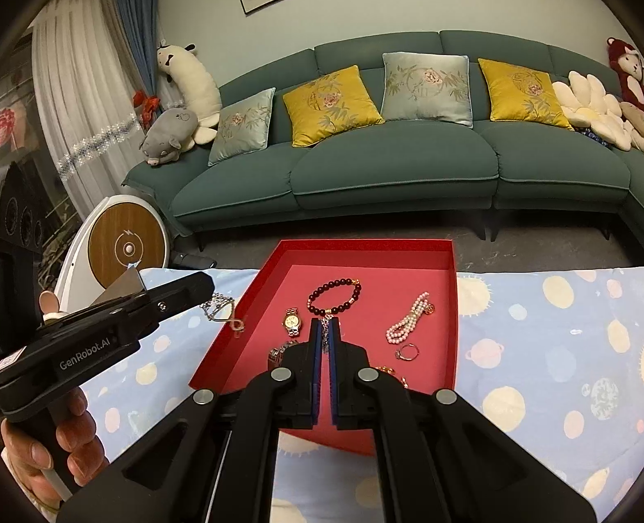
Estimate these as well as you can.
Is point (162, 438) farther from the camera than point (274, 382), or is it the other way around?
Probably point (274, 382).
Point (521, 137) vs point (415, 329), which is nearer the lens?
Point (415, 329) sits closer.
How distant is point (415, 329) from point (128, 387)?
Roughly 429 mm in a straight line.
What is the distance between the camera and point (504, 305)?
Depth: 234 mm.
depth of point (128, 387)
Roughly 274 mm from the viewpoint.
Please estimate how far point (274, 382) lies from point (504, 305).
Best guess: 278 mm.
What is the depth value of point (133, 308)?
Its depth is about 87 mm.
